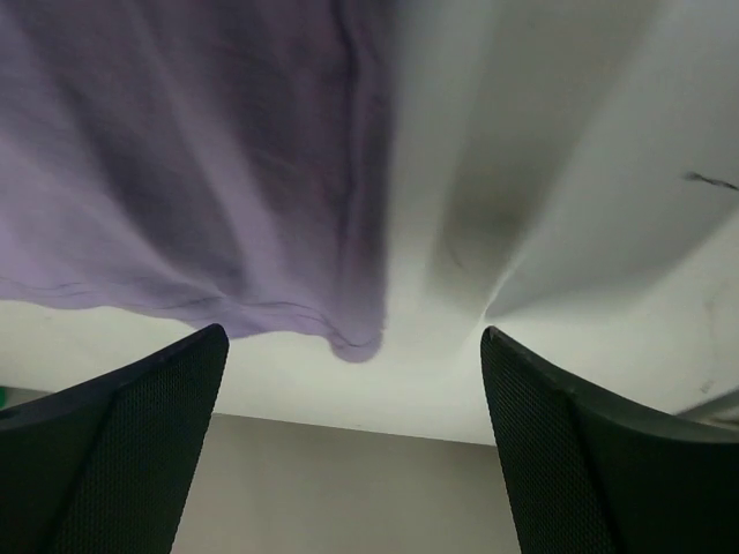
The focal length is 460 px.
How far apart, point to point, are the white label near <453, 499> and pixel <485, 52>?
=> Not in the image.
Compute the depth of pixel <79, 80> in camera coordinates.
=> 8.5 cm.
